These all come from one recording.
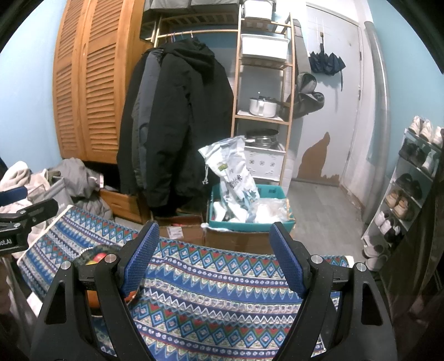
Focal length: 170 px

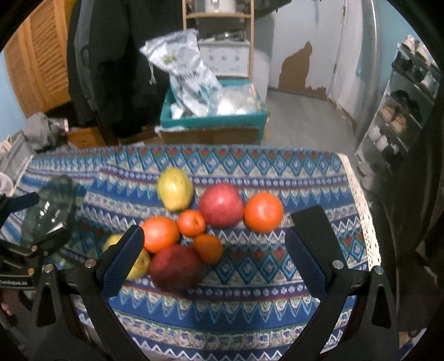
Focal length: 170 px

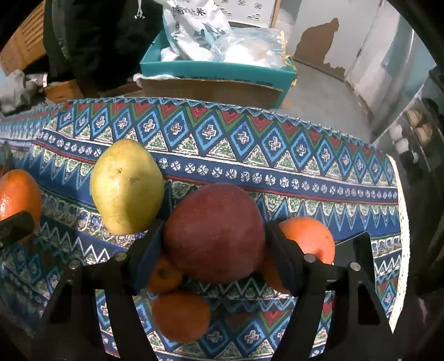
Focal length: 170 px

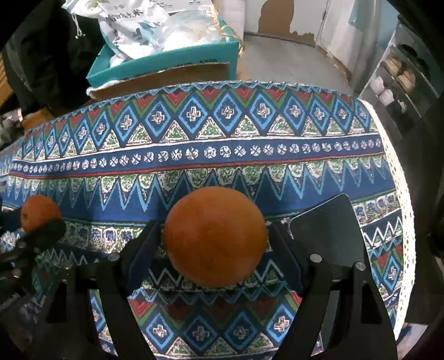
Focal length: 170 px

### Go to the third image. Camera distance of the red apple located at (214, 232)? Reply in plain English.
The camera depth at the red apple located at (214, 232) is 89 millimeters.

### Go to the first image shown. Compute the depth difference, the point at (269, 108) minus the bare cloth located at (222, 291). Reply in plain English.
The front-to-back separation from the bare cloth located at (222, 291) back to the point at (269, 108) is 417 millimeters.

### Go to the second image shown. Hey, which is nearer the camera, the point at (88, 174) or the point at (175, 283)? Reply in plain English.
Between the point at (88, 174) and the point at (175, 283), the lens is nearest to the point at (175, 283).

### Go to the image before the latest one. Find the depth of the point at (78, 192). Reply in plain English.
The z-distance from the camera to the point at (78, 192) is 149 millimeters.

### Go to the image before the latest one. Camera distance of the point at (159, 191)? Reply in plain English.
Seen from the camera, the point at (159, 191) lies at a depth of 129 millimeters.

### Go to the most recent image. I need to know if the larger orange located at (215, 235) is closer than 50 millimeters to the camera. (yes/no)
No.

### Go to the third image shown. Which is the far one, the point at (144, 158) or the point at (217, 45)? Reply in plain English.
Between the point at (144, 158) and the point at (217, 45), the object deeper in the scene is the point at (217, 45).

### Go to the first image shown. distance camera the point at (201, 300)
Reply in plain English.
By my estimate, the point at (201, 300) is 344 millimeters from the camera.

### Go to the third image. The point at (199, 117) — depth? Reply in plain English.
In camera coordinates, the point at (199, 117) has a depth of 181 millimeters.

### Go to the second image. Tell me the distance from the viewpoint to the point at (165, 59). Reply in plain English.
Along the camera's viewing axis, the point at (165, 59) is 437 millimeters out.

